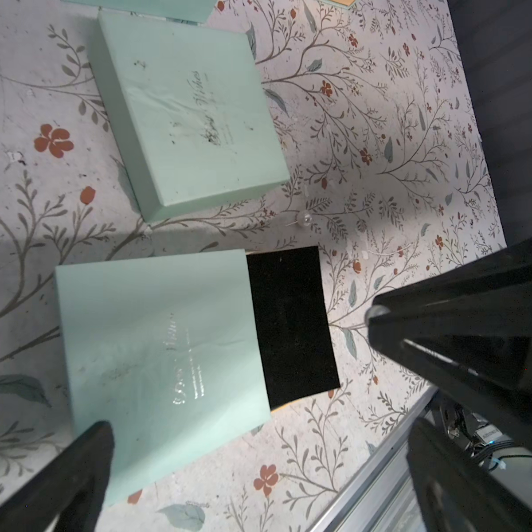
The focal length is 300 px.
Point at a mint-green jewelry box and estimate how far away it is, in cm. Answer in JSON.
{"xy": [177, 74], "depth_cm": 16.1}
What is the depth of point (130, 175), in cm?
17.0
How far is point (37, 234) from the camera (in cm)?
14.6
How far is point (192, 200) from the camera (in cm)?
15.8
